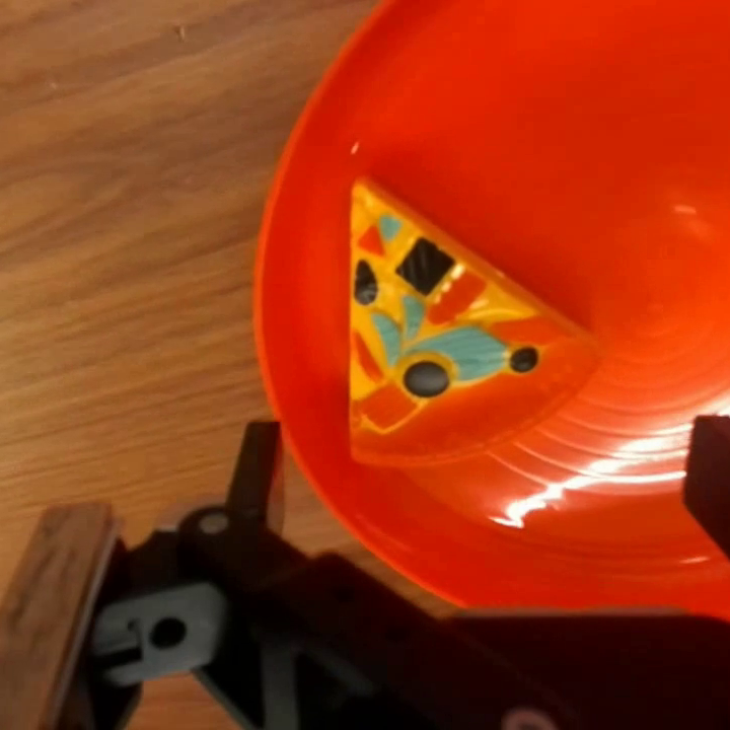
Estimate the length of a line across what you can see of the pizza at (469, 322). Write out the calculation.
Actual size ≈ 5.6 cm
Edge pixels: (349, 322), (572, 322)
Apparent size = 572 - 349 = 223 px
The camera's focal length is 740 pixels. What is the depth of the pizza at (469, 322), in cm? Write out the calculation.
Depth = focal length * actual size / apparent size = 740 * 5.6 / 223 = 18.6 cm
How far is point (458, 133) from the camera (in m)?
0.173
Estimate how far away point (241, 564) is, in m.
0.103
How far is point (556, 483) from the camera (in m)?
0.214
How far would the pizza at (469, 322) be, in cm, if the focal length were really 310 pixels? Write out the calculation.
Depth = focal length * actual size / apparent size = 310 * 5.6 / 223 = 7.8 cm
